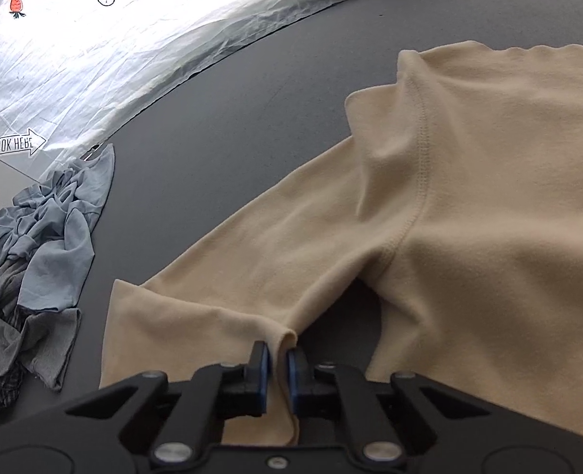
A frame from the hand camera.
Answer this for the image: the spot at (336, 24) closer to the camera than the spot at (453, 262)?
no
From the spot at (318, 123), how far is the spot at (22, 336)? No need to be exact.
411 mm
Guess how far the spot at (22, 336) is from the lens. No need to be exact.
334 mm
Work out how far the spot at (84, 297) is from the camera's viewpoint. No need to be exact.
350 mm
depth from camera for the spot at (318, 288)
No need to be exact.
142 mm
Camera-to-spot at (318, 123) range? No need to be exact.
263 mm
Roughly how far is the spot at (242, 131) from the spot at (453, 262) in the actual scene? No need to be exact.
244 mm
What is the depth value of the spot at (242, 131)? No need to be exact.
318 mm
